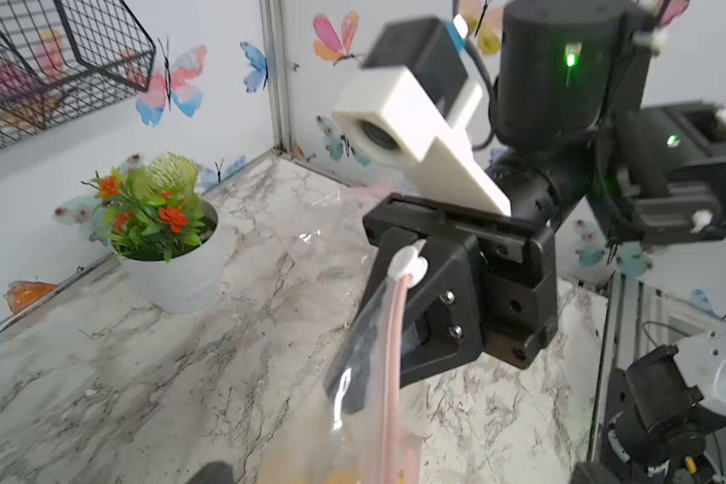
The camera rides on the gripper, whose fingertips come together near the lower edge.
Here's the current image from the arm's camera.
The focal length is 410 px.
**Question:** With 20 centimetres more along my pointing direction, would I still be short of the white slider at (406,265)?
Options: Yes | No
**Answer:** No

